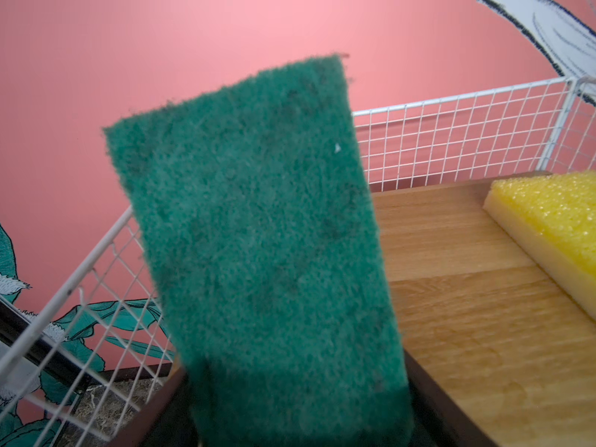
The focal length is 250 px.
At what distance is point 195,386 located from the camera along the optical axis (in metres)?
0.079

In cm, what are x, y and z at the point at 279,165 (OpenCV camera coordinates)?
(-0.5, -1.5, 6.7)

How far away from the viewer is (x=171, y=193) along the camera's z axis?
0.070 meters

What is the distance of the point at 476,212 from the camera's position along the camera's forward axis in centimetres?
18.8

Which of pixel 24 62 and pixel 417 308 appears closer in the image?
pixel 417 308

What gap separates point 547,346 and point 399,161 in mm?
270

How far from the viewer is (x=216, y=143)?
2.65 inches

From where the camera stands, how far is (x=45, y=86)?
0.277 m

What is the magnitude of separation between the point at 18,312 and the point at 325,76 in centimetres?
69.9

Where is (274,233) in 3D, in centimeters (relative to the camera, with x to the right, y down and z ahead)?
(-0.7, 0.3, 7.0)

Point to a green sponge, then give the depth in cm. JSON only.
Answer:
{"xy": [256, 232], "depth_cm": 7.0}

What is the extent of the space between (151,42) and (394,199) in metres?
0.292

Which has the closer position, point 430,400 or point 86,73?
point 430,400

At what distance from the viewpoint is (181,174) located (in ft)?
0.228

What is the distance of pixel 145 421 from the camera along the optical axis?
0.063 metres

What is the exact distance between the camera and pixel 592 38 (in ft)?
0.931

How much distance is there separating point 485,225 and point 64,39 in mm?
425

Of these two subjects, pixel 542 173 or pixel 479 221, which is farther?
pixel 542 173
